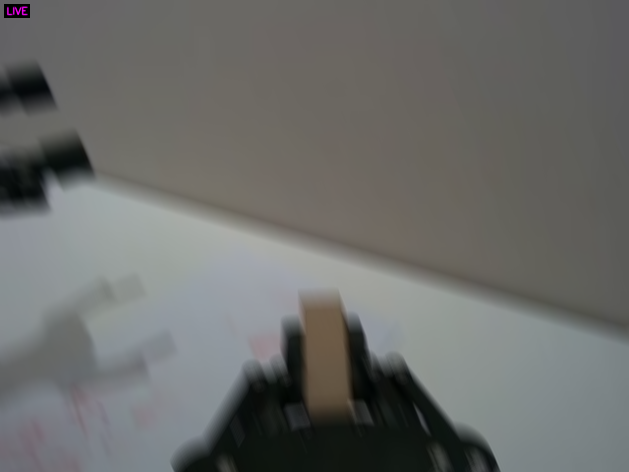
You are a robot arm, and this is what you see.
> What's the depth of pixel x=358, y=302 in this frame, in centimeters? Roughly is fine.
About 39 cm.
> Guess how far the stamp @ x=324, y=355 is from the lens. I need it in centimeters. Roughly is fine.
About 15 cm.
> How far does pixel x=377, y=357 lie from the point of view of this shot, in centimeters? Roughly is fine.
About 34 cm.
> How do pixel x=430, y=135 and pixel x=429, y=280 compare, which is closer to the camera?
Pixel x=430, y=135.
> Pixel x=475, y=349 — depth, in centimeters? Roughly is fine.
About 35 cm.
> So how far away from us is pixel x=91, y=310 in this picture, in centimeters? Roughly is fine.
About 38 cm.
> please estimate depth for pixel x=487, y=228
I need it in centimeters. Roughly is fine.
About 38 cm.
